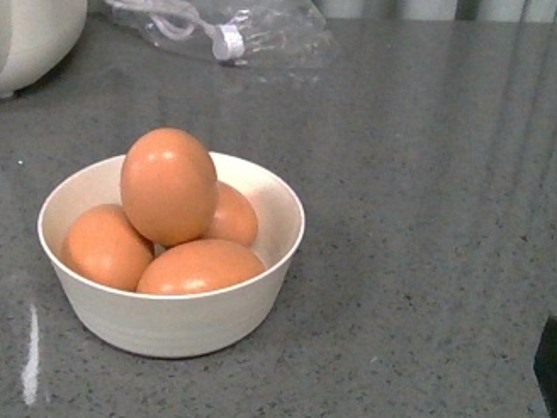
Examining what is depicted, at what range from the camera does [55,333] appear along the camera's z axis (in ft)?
0.97

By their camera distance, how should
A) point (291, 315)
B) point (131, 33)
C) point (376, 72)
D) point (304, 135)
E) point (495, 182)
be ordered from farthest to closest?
point (131, 33), point (376, 72), point (304, 135), point (495, 182), point (291, 315)

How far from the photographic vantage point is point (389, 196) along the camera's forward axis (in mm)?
417

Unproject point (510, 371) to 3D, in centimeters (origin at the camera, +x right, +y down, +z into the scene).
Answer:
(9.7, 6.8, 30.0)

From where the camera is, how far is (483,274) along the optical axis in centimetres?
35.7

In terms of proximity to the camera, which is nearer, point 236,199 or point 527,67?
point 236,199

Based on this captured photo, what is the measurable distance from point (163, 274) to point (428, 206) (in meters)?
0.19

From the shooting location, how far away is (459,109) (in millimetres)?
532

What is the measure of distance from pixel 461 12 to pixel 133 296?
61.3 cm

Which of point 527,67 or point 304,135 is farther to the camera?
point 527,67

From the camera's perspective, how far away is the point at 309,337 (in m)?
0.31

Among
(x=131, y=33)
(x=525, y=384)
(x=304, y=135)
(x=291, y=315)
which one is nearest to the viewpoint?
(x=525, y=384)

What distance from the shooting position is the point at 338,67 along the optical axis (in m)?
0.60

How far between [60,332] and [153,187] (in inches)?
3.26

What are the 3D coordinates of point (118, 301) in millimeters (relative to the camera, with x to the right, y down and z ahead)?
(-63, 36, 260)

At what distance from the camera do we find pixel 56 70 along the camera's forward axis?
56.1 centimetres

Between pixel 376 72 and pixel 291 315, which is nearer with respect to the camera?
pixel 291 315

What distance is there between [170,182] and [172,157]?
0.01 metres

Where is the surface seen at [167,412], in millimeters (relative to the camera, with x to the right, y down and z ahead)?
(-44, 80, 266)

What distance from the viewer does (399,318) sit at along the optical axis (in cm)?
32.3

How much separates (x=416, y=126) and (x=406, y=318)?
0.22 meters

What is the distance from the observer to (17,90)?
1.706 ft

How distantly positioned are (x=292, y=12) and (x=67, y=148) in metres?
0.25
